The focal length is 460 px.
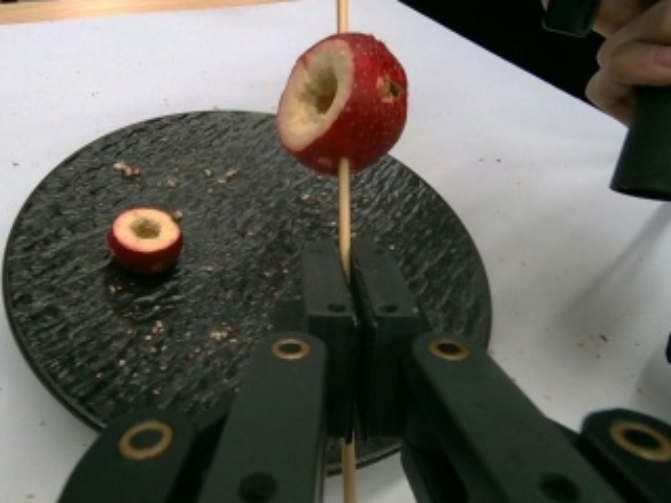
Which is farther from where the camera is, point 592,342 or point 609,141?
point 609,141

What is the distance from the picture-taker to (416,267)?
0.226m

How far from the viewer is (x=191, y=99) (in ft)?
1.017

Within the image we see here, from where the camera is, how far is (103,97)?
0.945ft

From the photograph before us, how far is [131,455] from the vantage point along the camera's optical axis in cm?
5.1

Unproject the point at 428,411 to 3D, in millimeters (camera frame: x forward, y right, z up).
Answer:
(64, 13, -22)

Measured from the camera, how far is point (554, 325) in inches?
9.49

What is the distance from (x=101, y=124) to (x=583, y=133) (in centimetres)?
39.0

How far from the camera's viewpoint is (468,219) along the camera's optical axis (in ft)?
0.946

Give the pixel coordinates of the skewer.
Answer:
(344, 198)

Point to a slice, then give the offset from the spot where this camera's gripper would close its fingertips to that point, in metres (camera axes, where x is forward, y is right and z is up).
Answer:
(145, 239), offset (0.064, -0.076, 0.012)

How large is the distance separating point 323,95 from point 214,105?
24.5 centimetres

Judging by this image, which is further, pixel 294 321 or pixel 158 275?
pixel 158 275

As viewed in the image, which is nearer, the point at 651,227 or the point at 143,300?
the point at 143,300

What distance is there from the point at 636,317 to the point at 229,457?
0.274m

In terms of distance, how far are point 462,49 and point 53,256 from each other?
46.6 cm

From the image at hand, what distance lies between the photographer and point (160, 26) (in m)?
0.380

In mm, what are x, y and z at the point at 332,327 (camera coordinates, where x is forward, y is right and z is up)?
(77, -1, -13)

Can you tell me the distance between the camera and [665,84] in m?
0.161
